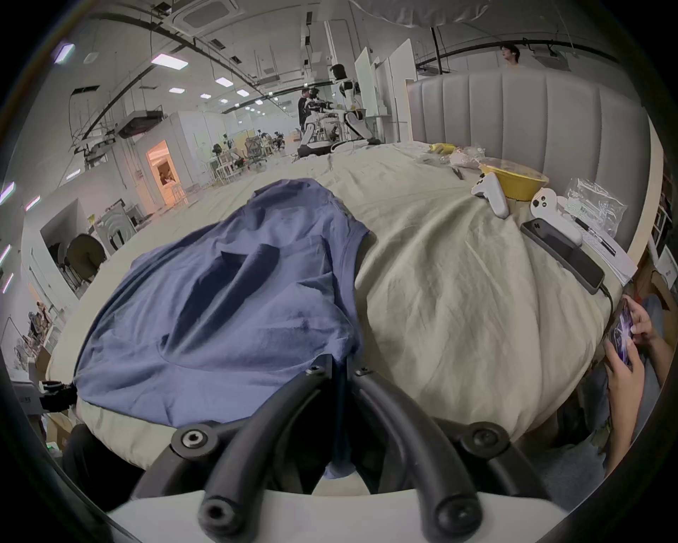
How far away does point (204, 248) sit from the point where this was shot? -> 327 millimetres
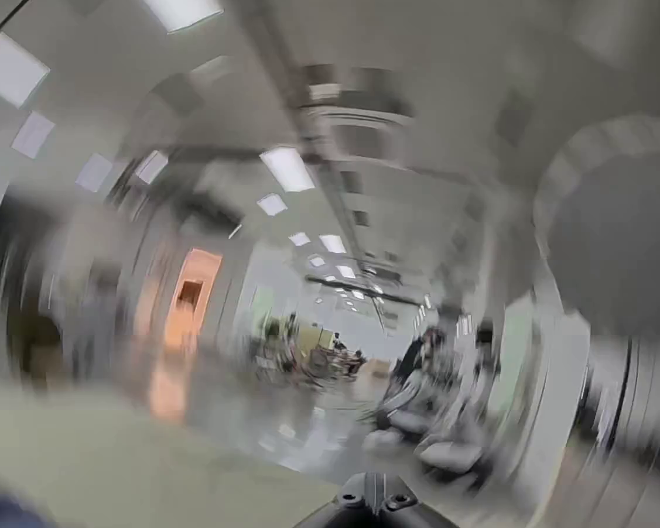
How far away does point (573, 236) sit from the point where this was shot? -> 1048 millimetres
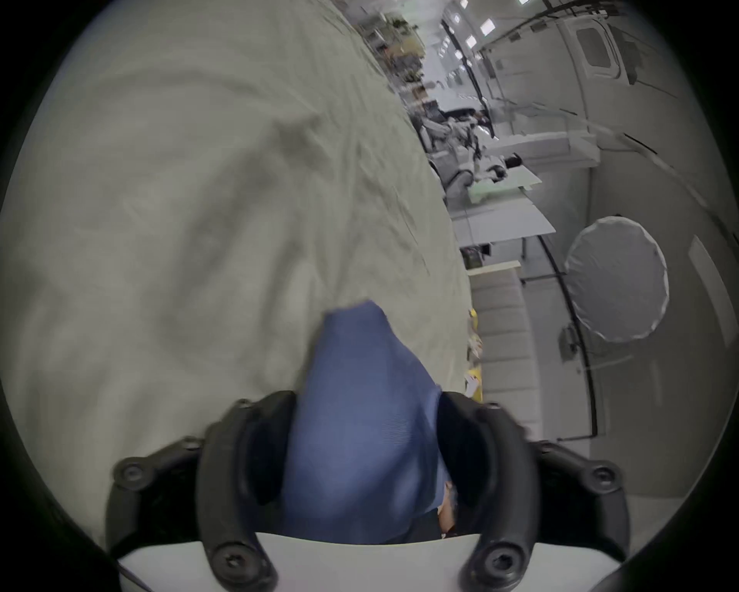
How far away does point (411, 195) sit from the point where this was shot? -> 406 millimetres
